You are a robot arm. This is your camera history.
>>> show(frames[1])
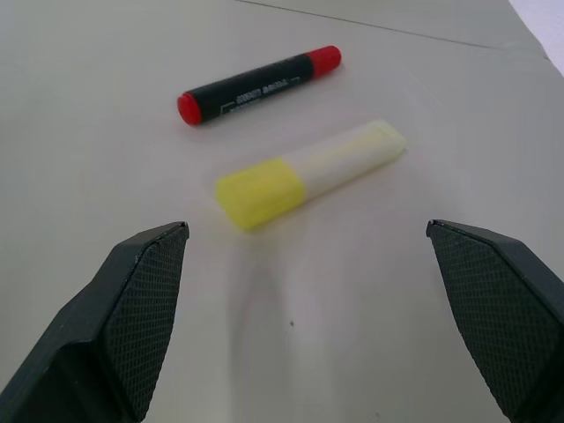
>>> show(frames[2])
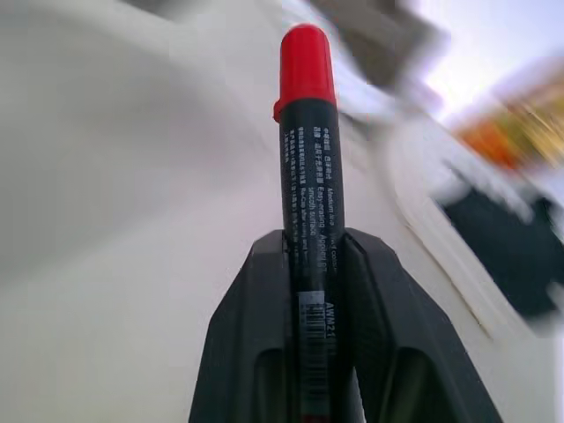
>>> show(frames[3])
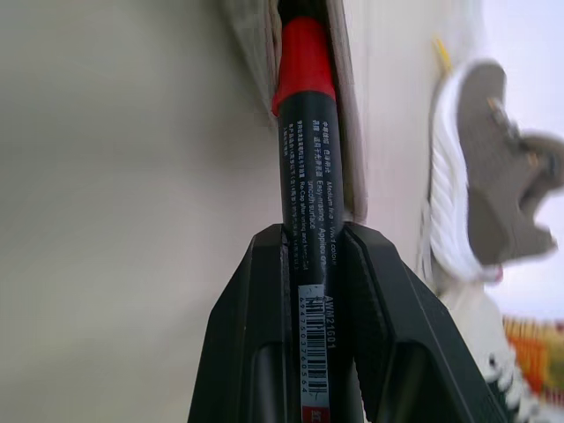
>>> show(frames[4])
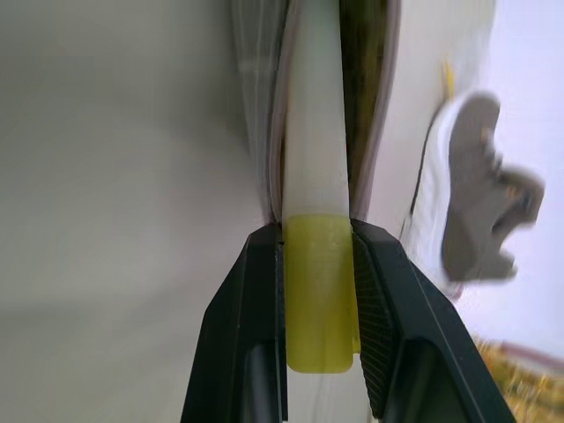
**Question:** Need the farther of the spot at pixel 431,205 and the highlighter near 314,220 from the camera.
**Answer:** The spot at pixel 431,205.

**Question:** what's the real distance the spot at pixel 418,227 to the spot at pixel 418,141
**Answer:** Around 10.0 centimetres.

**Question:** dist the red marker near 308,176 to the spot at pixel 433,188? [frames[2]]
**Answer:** Around 29.3 centimetres.

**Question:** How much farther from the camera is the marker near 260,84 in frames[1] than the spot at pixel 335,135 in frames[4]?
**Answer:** 10.9 centimetres.

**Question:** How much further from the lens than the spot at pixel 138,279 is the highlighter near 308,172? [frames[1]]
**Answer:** Around 9.8 centimetres.

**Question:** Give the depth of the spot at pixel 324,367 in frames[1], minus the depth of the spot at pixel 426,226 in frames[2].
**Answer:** -22.6 centimetres.

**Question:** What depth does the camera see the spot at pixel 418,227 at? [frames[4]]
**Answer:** Around 39.4 centimetres.

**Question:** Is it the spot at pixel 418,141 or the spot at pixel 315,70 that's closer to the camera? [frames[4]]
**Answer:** The spot at pixel 315,70.

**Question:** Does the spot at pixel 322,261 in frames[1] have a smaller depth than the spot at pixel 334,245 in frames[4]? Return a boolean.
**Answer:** False

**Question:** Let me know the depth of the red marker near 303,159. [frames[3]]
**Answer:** Around 8.8 centimetres.

